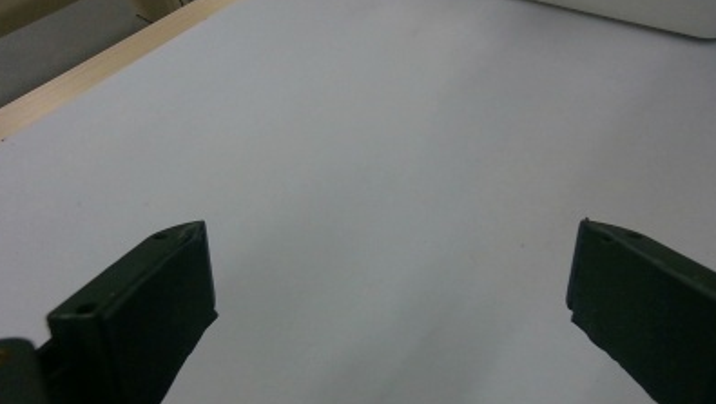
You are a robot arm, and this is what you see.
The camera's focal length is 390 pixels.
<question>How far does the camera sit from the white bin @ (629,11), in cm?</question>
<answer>28.4 centimeters</answer>
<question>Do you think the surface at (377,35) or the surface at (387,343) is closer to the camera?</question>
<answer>the surface at (387,343)</answer>
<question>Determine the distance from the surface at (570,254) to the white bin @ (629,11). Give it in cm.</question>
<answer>20.9 centimeters</answer>
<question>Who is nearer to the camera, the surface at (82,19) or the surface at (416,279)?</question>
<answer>the surface at (416,279)</answer>
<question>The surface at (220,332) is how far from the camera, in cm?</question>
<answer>19.0 centimeters</answer>
